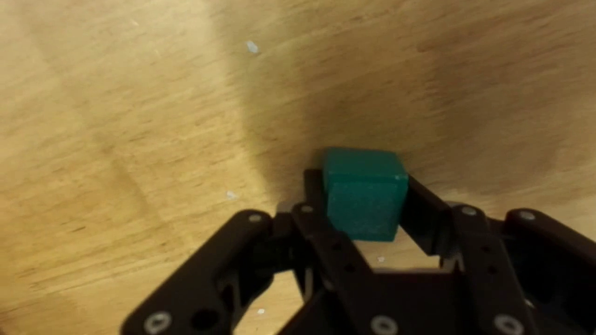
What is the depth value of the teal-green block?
0.140 meters.
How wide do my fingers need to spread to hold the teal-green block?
0.033 meters.
